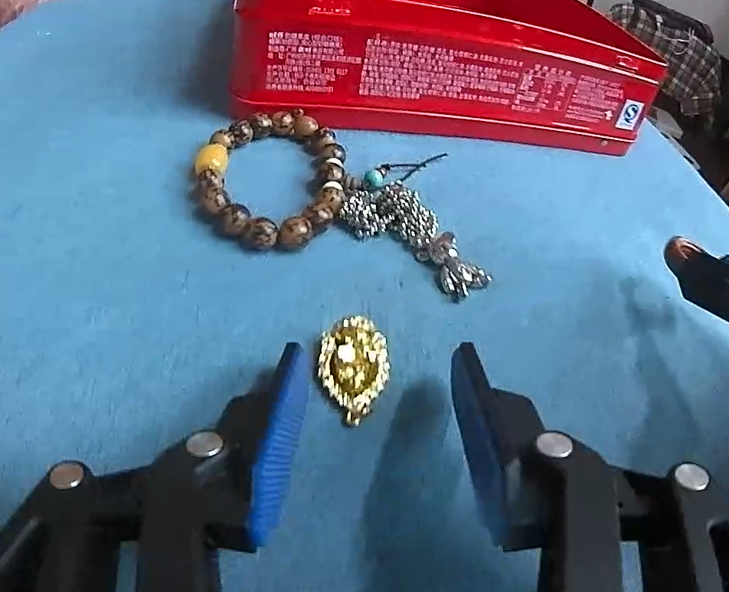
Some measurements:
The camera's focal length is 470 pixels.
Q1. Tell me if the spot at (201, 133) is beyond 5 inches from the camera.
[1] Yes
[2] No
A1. 1

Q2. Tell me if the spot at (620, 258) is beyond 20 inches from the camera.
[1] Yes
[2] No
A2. 2

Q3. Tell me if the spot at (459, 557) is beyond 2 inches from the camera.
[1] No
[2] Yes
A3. 2

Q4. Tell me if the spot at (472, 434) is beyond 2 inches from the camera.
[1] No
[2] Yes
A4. 2

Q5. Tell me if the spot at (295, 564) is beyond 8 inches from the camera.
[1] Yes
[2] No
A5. 2

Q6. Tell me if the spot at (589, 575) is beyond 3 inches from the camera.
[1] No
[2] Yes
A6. 1

